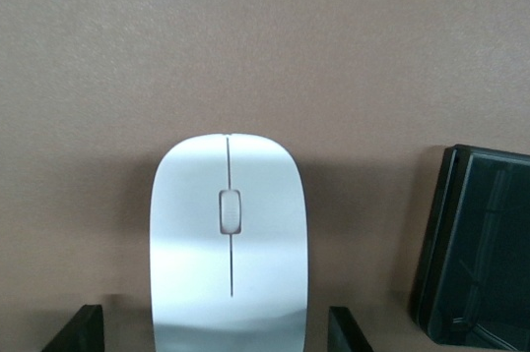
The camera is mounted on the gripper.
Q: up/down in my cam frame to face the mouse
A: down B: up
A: B: up
